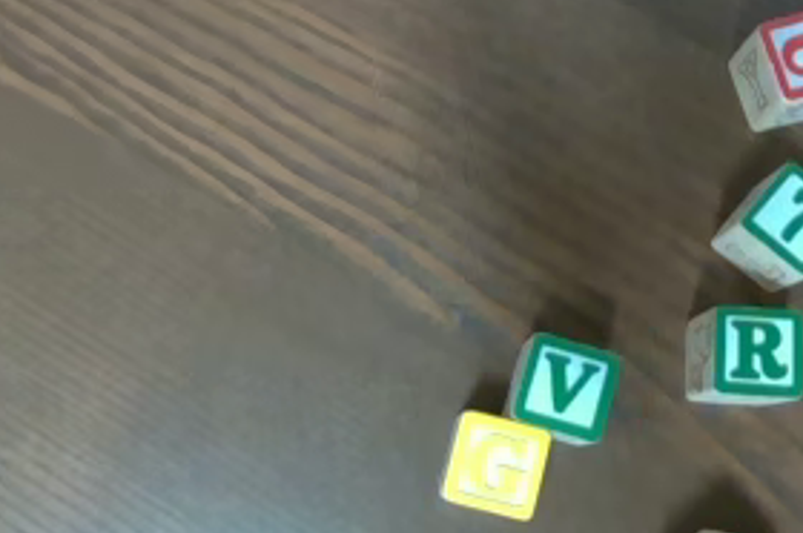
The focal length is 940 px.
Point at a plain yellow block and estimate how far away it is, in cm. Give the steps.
Pixel: (503, 448)
Edge pixels: (484, 511), (507, 420)
Apparent size = sqrt((507 - 484)**2 + (511 - 420)**2) = 94 px
Physical size ~ 3.1 cm
Distance = focal length * physical size / apparent size = 940 * 3.1 / 94 = 31.0 cm
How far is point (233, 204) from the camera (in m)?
0.348
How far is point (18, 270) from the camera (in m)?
0.346
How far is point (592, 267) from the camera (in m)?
0.343
